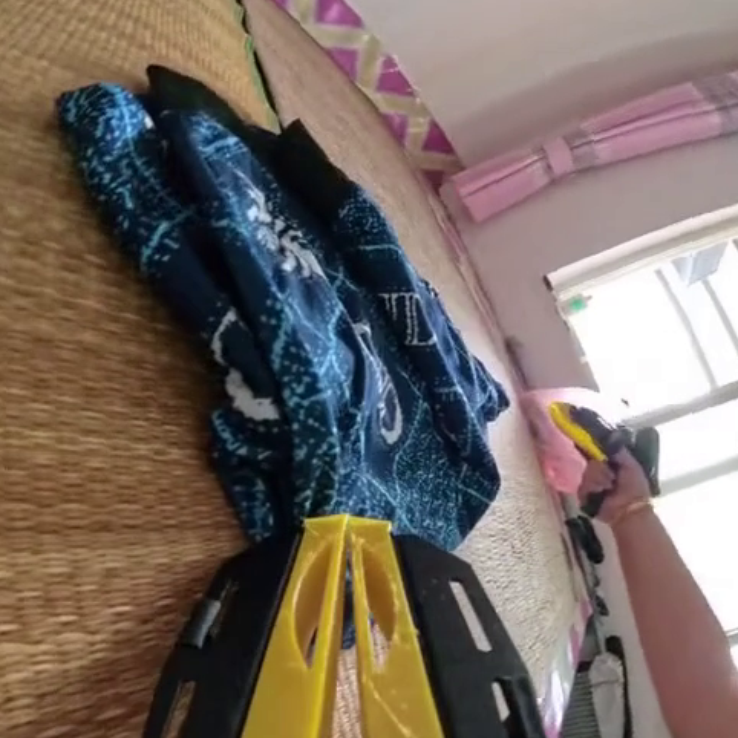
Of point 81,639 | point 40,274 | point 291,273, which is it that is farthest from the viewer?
point 291,273

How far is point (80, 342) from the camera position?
170 mm

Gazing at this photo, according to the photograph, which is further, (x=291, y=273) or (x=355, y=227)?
(x=355, y=227)

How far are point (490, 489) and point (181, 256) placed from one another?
1.467 ft

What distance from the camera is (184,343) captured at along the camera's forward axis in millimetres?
229

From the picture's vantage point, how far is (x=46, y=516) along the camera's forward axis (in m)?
0.123

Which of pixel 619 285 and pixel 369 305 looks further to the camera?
pixel 619 285

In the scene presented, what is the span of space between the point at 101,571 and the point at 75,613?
0.020m

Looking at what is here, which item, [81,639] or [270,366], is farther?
[270,366]

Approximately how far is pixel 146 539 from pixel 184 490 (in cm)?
3.4

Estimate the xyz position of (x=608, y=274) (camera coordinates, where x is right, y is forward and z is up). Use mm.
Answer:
(1458, 2504, 668)

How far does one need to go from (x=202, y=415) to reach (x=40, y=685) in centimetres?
15.2

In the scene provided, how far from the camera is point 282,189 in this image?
0.402 m

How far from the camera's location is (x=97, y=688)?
0.337 feet

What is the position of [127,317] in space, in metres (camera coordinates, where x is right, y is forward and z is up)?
(-0.119, 0.201, 0.032)

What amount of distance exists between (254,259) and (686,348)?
285.1 centimetres

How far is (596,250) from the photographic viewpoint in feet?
8.188

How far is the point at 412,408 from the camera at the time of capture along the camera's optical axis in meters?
0.439

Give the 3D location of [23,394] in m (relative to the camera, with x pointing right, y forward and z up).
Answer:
(-0.132, 0.136, 0.001)

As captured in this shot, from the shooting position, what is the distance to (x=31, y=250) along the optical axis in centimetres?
16.4

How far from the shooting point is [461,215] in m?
2.981

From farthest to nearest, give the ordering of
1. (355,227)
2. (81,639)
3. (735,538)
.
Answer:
(735,538) → (355,227) → (81,639)

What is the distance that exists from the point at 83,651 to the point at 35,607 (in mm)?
24
